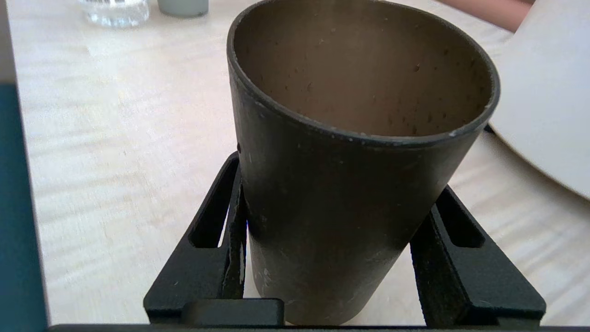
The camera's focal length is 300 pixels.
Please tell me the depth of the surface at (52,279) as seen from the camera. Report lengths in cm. Around 13.8 centimeters
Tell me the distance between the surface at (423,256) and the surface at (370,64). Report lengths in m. Around 0.067 meters
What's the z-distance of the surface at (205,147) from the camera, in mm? Around 214 millimeters
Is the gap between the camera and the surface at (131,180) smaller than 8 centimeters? Nope
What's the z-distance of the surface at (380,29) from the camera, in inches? Around 3.9 inches
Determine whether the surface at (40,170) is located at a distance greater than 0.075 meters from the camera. Yep
